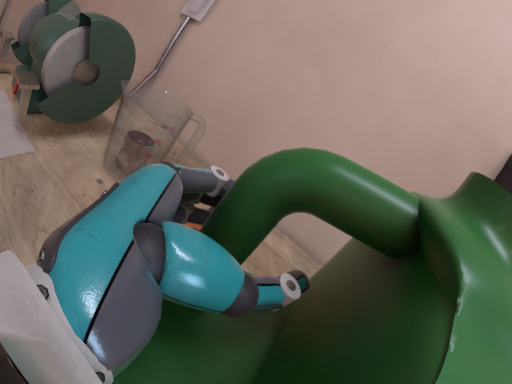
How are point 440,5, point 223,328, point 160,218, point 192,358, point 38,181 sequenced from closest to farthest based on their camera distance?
point 160,218
point 192,358
point 223,328
point 38,181
point 440,5

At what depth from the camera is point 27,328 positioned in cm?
2.2

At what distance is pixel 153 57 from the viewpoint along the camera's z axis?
0.617 m

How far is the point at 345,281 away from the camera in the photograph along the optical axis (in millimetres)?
94

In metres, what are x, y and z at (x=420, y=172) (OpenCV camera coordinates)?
(0.351, -0.042, 0.449)

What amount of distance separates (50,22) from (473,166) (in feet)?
2.964

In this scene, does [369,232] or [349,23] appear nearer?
[369,232]

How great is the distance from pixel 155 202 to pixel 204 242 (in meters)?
0.018

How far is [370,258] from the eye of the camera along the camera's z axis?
0.090 metres

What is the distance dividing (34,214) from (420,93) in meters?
0.686

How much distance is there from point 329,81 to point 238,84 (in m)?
0.211

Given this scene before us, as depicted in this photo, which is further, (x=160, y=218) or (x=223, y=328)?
(x=223, y=328)

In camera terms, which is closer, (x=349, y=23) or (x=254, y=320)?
(x=254, y=320)

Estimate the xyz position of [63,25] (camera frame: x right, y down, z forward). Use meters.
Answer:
(-0.330, -0.286, 0.265)

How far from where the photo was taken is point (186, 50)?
1.895 feet

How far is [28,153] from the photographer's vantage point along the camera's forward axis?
0.260 meters

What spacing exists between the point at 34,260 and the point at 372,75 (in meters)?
0.630

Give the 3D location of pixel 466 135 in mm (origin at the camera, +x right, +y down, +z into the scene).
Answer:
(457, -123, 394)

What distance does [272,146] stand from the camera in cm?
55.2

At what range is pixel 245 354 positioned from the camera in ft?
0.324

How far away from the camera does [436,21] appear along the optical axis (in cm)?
35.9

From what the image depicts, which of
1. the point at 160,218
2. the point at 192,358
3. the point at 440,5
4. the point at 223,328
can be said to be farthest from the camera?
the point at 440,5

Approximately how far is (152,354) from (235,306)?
0.182 feet
